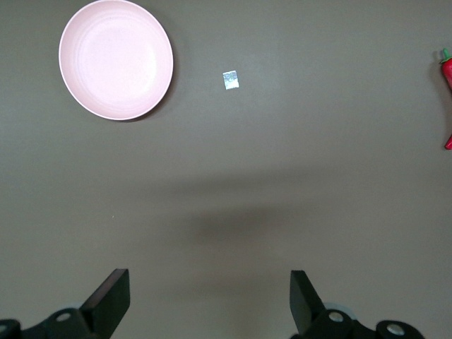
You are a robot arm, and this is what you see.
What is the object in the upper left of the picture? A pale pink plate
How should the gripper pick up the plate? Grip it gently by the rim
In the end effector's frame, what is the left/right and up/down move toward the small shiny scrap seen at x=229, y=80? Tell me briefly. Just 1.3 centimeters right and 20.0 centimeters up.
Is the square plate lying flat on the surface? The plate is lying flat, but it is round, not square.
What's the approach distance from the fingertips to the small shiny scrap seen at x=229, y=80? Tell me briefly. 35.0 centimeters forward.
